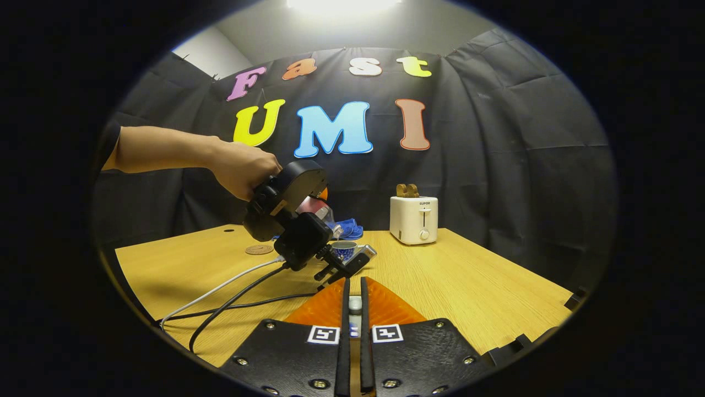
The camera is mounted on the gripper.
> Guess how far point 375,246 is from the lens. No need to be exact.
approx. 534 mm
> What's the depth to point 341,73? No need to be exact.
approx. 725 mm
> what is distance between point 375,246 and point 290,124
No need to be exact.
approx. 720 mm
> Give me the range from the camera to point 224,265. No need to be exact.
approx. 328 mm
